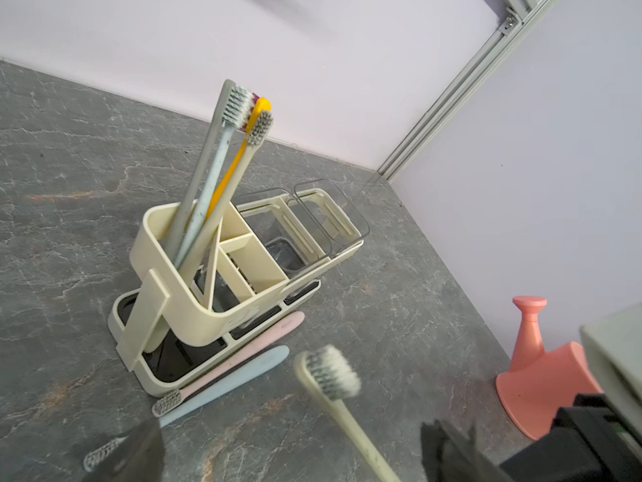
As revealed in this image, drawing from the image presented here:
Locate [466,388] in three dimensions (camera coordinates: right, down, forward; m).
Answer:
(0.207, 0.201, 0.489)

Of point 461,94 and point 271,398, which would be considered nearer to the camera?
point 271,398

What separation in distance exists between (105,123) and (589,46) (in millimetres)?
802

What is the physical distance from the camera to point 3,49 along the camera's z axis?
0.352 metres

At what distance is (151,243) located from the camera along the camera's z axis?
0.179m

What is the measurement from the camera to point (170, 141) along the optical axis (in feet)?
1.389

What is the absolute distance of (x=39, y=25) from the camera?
1.174ft

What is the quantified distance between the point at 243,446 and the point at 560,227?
0.669m

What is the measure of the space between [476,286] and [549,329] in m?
0.141

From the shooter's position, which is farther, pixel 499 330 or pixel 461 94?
pixel 461 94

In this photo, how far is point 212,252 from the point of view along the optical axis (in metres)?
0.205

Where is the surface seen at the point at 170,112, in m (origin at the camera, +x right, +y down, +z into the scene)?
(-0.219, -0.173, 0.460)

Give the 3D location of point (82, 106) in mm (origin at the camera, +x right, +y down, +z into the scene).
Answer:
(-283, -148, 364)

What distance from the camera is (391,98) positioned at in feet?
2.363

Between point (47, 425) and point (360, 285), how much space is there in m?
0.382

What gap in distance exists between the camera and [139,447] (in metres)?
0.079

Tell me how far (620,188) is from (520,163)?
156 millimetres

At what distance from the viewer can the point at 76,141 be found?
1.072 feet

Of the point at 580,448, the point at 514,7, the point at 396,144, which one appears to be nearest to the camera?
the point at 580,448

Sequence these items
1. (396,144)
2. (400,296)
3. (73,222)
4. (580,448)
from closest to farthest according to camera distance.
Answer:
(580,448) < (73,222) < (400,296) < (396,144)

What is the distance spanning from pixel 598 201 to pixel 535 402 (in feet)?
1.165

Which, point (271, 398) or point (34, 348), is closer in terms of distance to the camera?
point (34, 348)

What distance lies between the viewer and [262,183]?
496 millimetres
